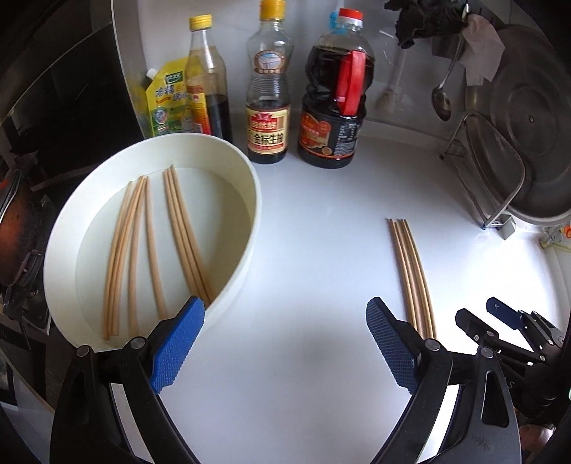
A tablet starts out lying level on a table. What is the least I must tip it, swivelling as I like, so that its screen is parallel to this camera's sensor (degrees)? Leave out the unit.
34
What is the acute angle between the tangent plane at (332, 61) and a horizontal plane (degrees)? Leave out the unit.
87
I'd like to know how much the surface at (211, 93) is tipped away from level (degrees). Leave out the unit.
87
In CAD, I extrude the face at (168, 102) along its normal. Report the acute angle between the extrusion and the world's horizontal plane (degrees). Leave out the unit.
20
